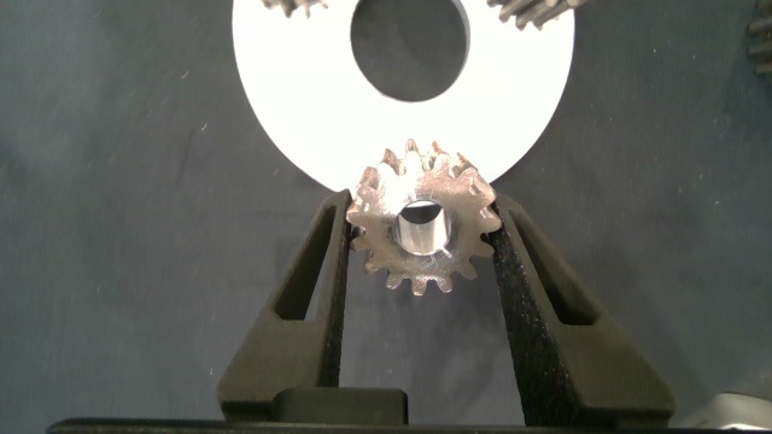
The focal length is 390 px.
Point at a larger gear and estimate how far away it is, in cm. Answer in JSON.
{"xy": [425, 251], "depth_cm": 11.0}
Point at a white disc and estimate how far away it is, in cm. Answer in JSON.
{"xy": [331, 121], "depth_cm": 16.9}
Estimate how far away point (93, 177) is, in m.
0.166
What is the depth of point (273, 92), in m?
0.164
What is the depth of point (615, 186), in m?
0.192
